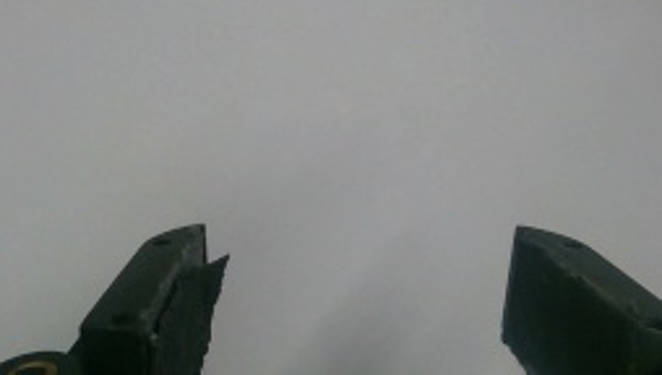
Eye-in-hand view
From the camera, how far is the spot at pixel x=261, y=42? A rough figure will do.
24cm.
The spot at pixel x=301, y=175 is how far from the camera? A rough figure will do.
20cm.
How far away from the viewer does the spot at pixel x=478, y=321 sit? A rough figure will do.
18cm.
